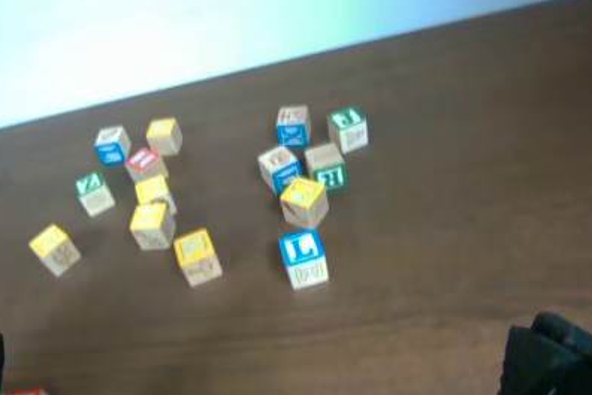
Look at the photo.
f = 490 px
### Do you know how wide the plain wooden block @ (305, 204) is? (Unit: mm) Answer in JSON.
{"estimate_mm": 40}

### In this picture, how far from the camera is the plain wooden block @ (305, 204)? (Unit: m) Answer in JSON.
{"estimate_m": 0.423}

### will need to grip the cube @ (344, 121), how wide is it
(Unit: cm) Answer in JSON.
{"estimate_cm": 3.9}

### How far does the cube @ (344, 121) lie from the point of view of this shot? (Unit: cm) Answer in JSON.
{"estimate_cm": 49.7}

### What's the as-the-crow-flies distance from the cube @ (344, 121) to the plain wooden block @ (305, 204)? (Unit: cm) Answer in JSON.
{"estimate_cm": 11.9}

